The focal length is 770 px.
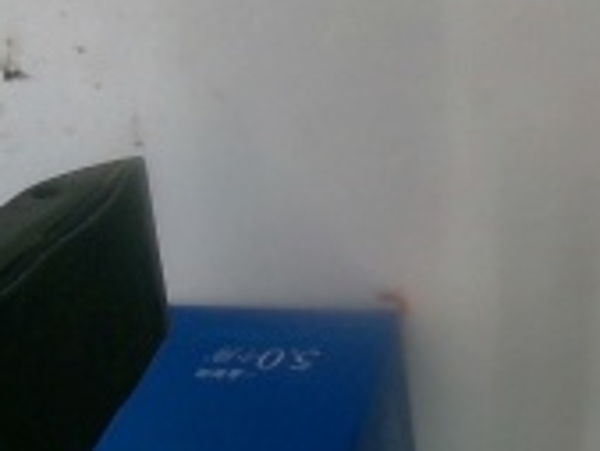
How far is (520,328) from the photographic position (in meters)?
0.24

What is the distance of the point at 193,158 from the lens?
0.24 metres

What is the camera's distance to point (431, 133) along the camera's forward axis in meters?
0.22

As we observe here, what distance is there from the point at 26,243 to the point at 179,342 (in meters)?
0.17

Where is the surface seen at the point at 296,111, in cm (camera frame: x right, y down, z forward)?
(0.0, -3.3, 22.8)

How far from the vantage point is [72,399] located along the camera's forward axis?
85 mm

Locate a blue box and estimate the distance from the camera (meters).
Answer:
(239,442), 0.207 meters

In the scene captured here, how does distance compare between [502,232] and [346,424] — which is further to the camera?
[502,232]

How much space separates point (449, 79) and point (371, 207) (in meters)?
0.05

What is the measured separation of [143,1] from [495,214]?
0.12 meters

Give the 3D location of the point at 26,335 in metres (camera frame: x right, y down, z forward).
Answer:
(-0.024, 0.010, 0.077)

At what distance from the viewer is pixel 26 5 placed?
0.780ft

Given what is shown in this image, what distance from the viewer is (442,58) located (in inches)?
8.21

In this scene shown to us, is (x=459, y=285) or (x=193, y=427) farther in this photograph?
(x=459, y=285)

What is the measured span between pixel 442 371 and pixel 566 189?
77 millimetres

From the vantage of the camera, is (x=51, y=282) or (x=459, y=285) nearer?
(x=51, y=282)

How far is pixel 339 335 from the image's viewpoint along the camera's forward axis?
0.24m

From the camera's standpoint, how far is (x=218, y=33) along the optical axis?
22.4 cm
